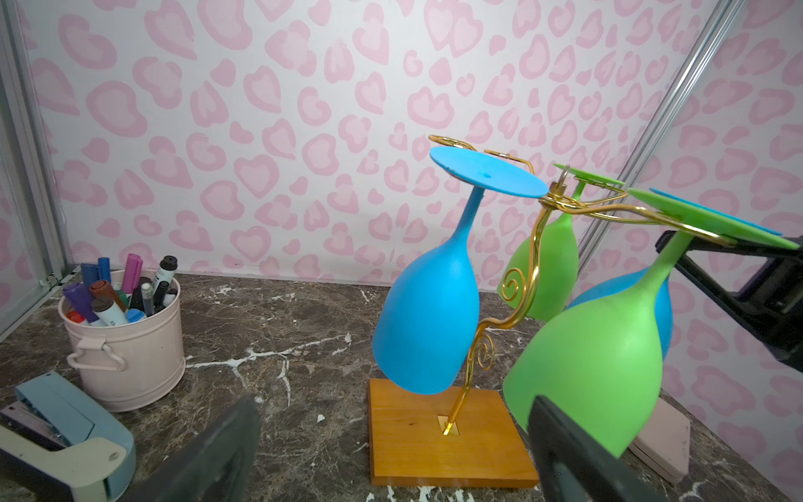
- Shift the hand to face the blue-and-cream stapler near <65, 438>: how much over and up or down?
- Left: 0.291 metres, then down: 0.167 metres
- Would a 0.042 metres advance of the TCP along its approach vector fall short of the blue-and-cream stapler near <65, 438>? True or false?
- True
